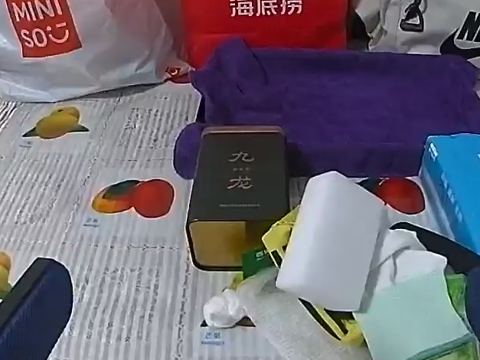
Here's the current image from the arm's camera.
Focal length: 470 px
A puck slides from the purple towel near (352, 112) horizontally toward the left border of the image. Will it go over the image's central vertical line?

yes

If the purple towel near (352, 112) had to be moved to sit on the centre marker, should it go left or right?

left

